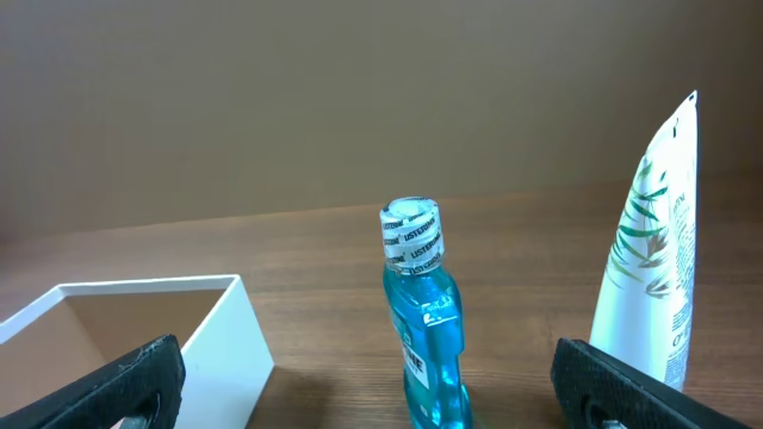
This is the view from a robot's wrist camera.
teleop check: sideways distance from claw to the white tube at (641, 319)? That's 11.5 cm right.
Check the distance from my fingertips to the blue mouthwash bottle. Estimated at 9.7 cm.
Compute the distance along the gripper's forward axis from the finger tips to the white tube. About 6.2 cm.
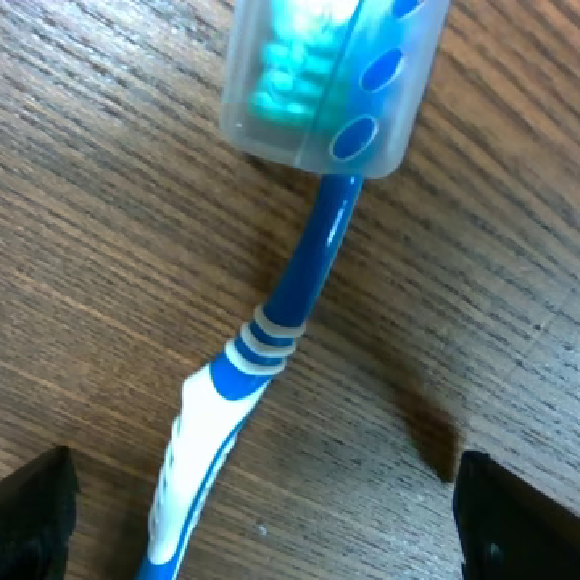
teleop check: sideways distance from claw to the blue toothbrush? That's 0.9 cm right.
